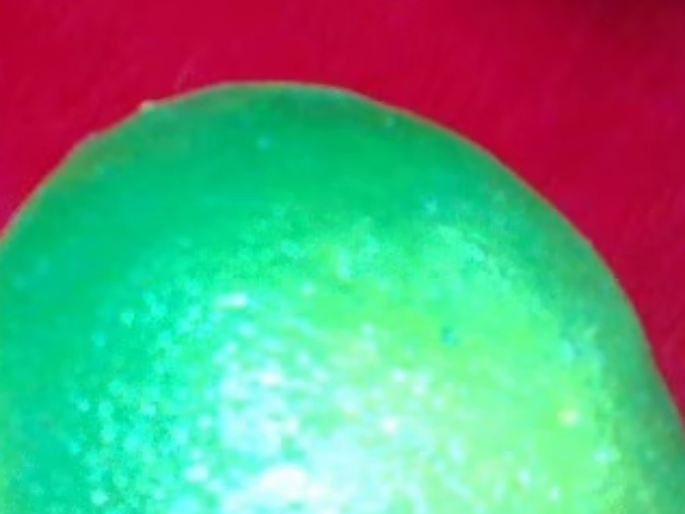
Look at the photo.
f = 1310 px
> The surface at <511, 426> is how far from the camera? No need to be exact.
9 cm.
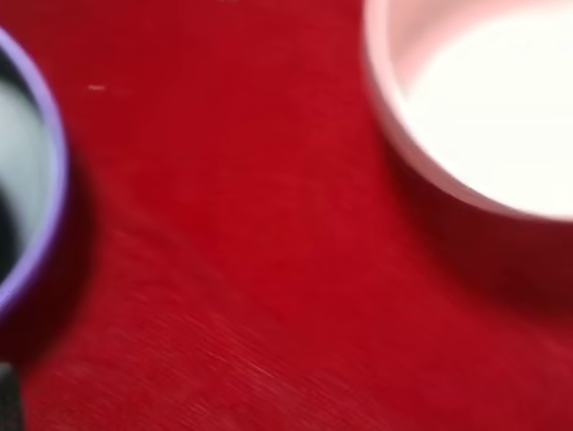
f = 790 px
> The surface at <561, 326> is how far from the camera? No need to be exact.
35 cm.
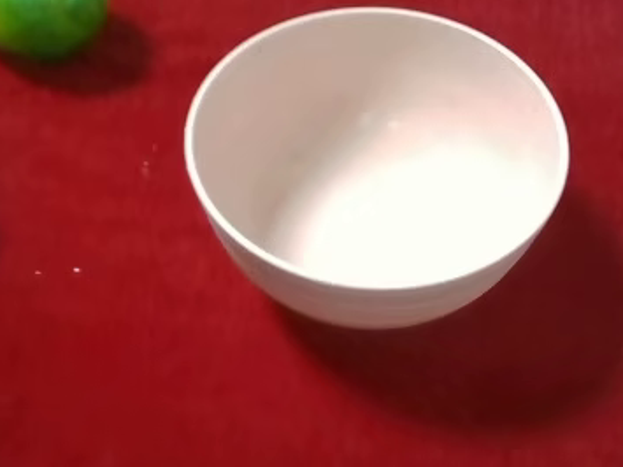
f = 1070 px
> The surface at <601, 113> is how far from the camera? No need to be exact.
52 cm.
